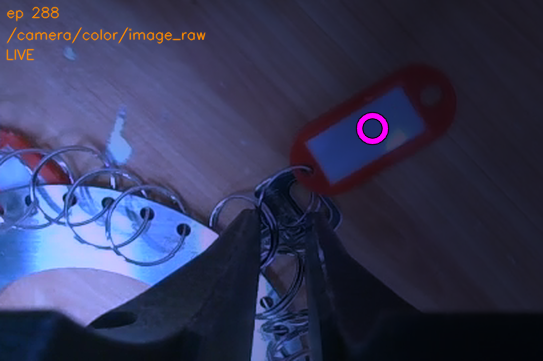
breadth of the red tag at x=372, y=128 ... 22 mm.
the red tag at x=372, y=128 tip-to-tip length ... 49 mm.
